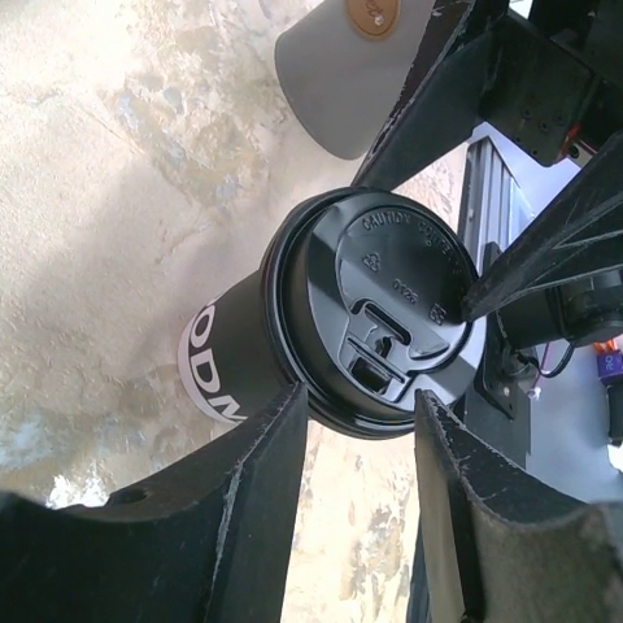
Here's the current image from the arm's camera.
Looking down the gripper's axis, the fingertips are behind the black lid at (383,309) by 0.032 m.
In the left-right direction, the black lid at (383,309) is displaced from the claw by 0.007 m right.
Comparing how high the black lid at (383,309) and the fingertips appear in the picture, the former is higher.
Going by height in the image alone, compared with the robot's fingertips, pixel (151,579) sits lower.
